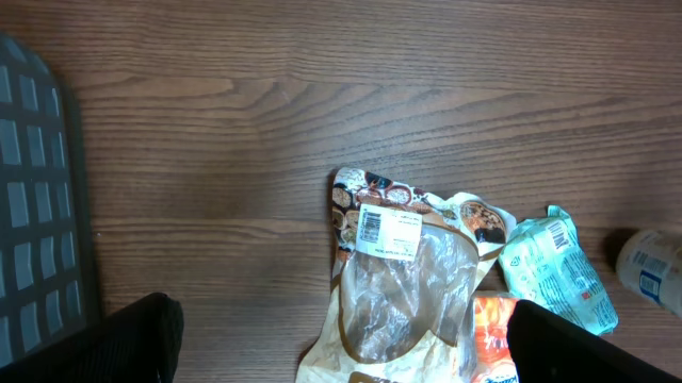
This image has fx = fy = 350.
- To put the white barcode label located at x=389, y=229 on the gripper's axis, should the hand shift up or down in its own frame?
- To aim directly at the white barcode label located at x=389, y=229, the end effector must shift, in its own frame, down.
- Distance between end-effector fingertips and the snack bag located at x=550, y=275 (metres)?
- The fingertips are 0.291 metres from the snack bag located at x=550, y=275.
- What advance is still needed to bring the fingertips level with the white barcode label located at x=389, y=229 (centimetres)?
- 15.9 centimetres.
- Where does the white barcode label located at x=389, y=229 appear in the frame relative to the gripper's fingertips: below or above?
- The white barcode label located at x=389, y=229 appears above the gripper's fingertips in the frame.
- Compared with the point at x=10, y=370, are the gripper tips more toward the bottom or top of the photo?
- The gripper tips are nearer the top of the photo than the point at x=10, y=370.
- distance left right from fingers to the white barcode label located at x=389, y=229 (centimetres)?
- My estimate is 3.7 centimetres right.
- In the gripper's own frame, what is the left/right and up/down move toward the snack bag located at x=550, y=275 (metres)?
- To line the gripper up with the snack bag located at x=550, y=275 in its own frame, it should move 0.189 metres right and 0.133 metres down.
